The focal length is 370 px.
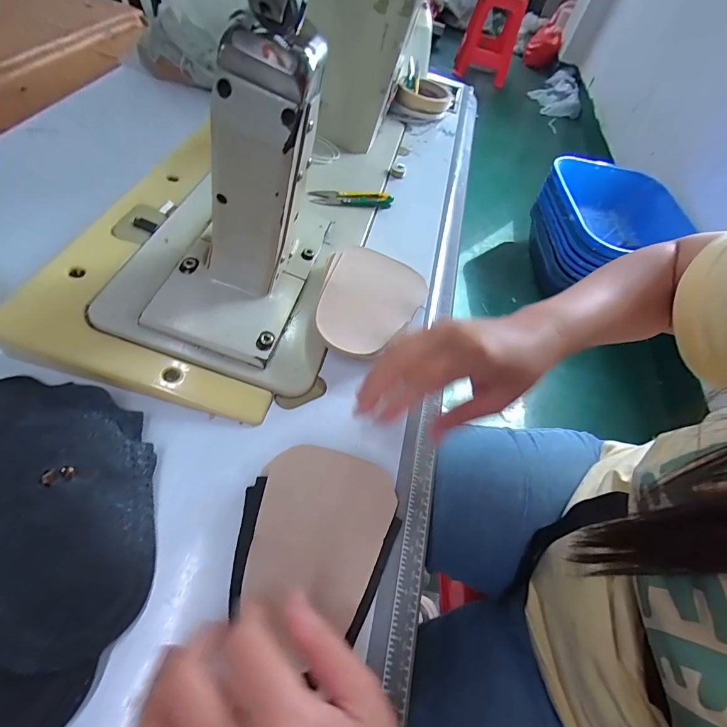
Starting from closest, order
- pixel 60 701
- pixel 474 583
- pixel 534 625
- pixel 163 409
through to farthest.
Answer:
1. pixel 60 701
2. pixel 163 409
3. pixel 534 625
4. pixel 474 583

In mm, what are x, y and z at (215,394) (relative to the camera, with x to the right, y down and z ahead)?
(-112, 23, 279)

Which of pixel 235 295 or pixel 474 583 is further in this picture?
pixel 474 583

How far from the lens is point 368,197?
0.445 metres

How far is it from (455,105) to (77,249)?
0.645m

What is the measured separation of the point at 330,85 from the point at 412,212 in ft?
0.555

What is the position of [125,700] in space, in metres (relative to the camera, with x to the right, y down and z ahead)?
(-0.120, 0.170, 0.187)

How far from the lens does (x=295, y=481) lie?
249mm

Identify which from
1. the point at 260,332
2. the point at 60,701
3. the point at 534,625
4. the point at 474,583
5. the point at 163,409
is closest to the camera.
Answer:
the point at 60,701

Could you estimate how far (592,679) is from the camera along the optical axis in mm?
280

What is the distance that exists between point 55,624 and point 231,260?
0.809 feet

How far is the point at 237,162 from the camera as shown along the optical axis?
23.7cm

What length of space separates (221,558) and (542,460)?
0.323 metres

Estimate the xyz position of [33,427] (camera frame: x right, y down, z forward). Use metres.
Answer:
(-0.184, 0.036, 0.206)

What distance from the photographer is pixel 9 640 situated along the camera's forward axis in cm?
17.2

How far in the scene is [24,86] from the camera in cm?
60.1

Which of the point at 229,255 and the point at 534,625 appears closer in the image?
the point at 229,255

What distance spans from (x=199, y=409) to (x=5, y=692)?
0.162 m

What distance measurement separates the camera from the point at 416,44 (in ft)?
1.981

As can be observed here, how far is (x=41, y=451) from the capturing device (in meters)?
0.204

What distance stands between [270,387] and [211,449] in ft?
0.205

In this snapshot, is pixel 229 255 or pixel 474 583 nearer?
pixel 229 255

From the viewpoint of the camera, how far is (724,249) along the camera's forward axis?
281 mm
